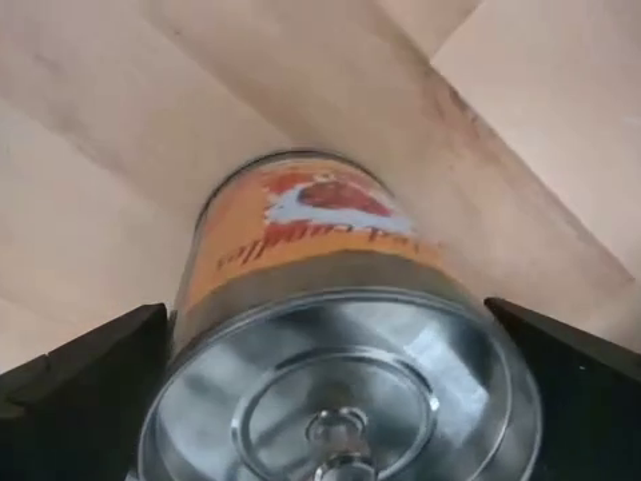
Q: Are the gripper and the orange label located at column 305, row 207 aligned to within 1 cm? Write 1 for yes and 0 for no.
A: 0
